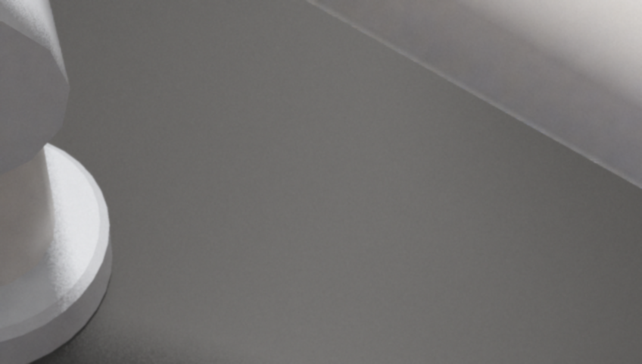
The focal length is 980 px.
[request] Estimate the distance from the camera to pixel (x=114, y=339). In centimetres, please. No need to be exact. Number only.
[reply] 45
[request] Find out if pixel (x=12, y=167) is farther than 20cm from the camera
[reply] yes
[request] Estimate how far from the lens pixel (x=409, y=340) is. In centimetres, please. No need to be exact. Number only.
[reply] 47
